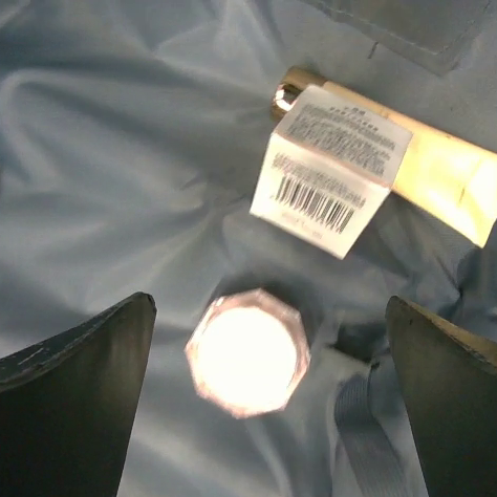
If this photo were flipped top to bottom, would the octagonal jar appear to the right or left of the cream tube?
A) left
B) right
A) left
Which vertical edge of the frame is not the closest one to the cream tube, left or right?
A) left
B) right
A) left
